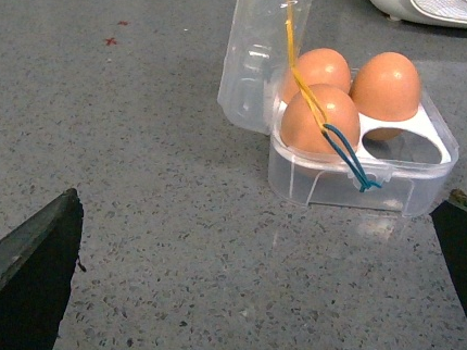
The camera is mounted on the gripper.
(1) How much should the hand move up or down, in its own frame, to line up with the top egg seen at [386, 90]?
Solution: down by 4.4 cm
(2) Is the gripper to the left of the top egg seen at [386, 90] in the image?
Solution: yes
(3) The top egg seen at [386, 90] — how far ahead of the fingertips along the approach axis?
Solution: 14.5 cm
